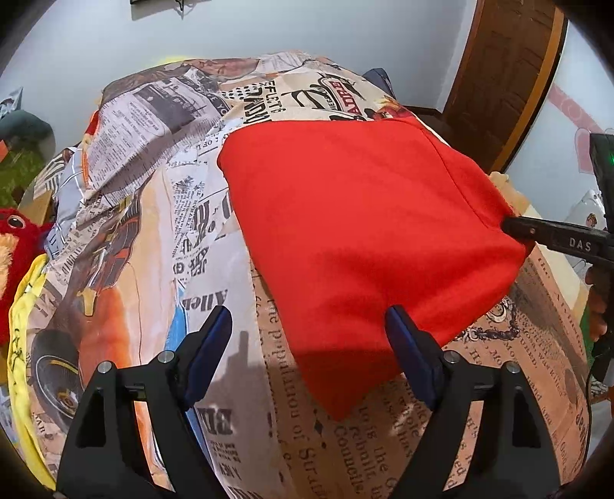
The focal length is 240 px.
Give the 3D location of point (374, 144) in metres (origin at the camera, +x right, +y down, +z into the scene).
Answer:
(0.062, -0.096, 0.197)

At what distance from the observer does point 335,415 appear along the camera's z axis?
0.108m

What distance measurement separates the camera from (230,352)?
14.1 cm

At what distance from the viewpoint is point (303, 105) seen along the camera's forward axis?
1.222 ft

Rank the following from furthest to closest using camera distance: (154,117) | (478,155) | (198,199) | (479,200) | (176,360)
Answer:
1. (478,155)
2. (154,117)
3. (198,199)
4. (479,200)
5. (176,360)

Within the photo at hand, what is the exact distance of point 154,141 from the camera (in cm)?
31.4

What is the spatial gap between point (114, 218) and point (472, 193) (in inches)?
19.12

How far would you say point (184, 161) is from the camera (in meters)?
0.288

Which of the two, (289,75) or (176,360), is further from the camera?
(289,75)

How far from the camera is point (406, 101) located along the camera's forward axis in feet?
5.133

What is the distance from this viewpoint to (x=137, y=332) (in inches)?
7.01

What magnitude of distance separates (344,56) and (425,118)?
1002mm

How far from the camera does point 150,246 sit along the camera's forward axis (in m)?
0.246

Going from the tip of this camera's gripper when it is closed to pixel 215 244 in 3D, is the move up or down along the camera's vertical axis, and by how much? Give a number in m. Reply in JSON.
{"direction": "up", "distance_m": 0.038}

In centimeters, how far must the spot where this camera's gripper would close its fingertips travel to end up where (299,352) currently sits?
2.5

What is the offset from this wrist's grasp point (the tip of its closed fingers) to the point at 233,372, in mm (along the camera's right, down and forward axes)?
(-48, 46, 1)

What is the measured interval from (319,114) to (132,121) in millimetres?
335

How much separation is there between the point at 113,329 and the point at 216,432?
0.163 meters

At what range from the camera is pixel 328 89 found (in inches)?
15.76

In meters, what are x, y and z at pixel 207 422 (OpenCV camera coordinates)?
(-0.063, 0.110, 0.109)

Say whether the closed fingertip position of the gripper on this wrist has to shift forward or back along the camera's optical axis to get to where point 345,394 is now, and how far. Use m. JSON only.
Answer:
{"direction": "back", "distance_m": 0.021}

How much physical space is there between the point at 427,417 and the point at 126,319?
0.894 ft

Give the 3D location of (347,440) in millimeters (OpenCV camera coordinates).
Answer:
(22, 106, 96)

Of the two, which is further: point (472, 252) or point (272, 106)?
point (272, 106)

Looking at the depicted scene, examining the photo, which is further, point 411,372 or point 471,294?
point 471,294

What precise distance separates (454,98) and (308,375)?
232.4cm

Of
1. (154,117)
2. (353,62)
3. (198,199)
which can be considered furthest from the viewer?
(353,62)
